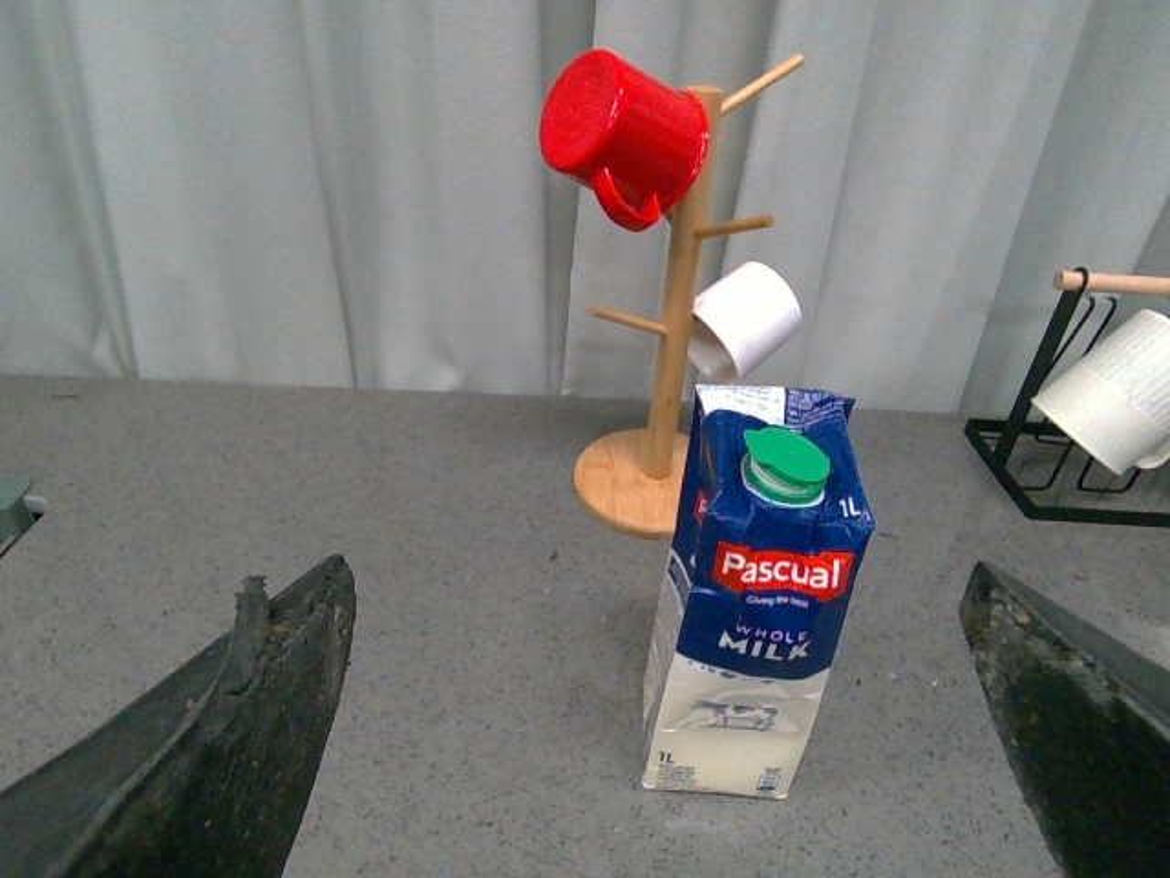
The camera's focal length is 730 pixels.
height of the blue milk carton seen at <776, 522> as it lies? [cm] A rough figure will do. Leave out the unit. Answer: 20
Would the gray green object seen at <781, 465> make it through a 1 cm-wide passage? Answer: Nope.
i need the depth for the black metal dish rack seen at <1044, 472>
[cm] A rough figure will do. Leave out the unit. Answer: 63
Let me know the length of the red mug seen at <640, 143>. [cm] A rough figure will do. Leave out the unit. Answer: 9
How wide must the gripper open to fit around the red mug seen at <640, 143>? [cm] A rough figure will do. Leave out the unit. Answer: 7
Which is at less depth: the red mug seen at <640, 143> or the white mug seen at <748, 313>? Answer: red mug
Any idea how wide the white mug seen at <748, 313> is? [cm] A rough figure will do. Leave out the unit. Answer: 9
